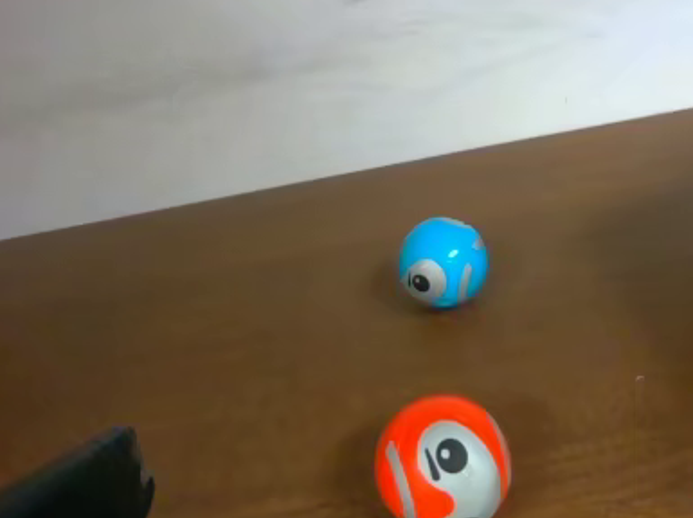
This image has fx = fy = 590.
The orange ball at column 441, row 470 is at a depth of 22.4 centimetres.
The blue ball at column 441, row 254 is at a depth of 36.6 centimetres.
The lateral offset of the orange ball at column 441, row 470 from the gripper fingertips is 0.5 centimetres right.
The side-to-side move that centers the gripper on the blue ball at column 441, row 254 is 0.7 centimetres right.
